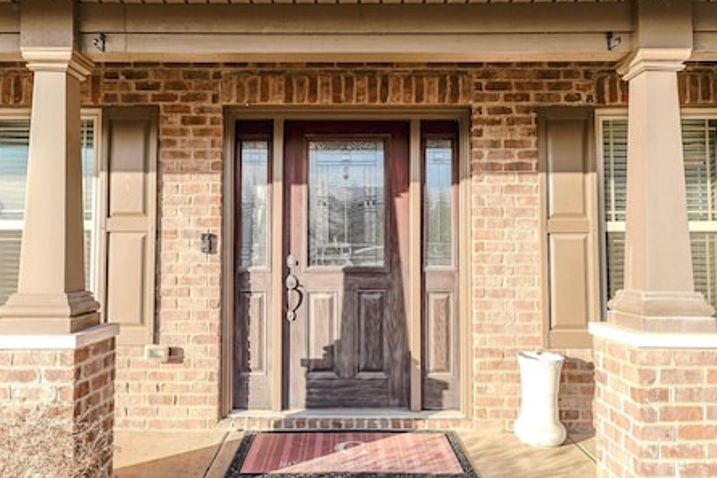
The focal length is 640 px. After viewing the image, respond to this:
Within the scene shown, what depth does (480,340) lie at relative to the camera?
4.20 m

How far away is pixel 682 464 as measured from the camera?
9.20 feet

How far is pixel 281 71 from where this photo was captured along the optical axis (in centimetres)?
417

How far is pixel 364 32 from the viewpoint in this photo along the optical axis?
3175 millimetres

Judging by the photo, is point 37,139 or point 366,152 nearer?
point 37,139

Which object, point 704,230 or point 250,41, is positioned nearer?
point 250,41

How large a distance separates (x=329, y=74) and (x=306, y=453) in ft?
7.78

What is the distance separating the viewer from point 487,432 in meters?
4.17

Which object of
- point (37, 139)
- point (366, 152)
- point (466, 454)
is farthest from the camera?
point (366, 152)

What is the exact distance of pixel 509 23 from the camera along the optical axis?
10.4ft

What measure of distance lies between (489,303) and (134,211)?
2.40 meters

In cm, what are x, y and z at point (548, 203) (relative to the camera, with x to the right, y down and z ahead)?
(125, -23, 423)

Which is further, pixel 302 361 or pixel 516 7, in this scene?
pixel 302 361

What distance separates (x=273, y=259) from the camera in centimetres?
435

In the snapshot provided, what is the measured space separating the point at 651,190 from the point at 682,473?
1.24 meters

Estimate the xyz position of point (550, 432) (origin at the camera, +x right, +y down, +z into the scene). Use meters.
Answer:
(1.15, 1.16, 3.89)

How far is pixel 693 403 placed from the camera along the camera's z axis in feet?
9.25

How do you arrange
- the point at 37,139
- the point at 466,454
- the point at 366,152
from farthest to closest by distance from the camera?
1. the point at 366,152
2. the point at 466,454
3. the point at 37,139

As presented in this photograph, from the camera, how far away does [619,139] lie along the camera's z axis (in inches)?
171

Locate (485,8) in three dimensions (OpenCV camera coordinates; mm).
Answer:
(631, -1146, 3183)

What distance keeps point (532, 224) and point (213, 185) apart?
2120mm

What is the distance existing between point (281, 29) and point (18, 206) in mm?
2339

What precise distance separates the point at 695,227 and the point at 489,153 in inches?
57.8
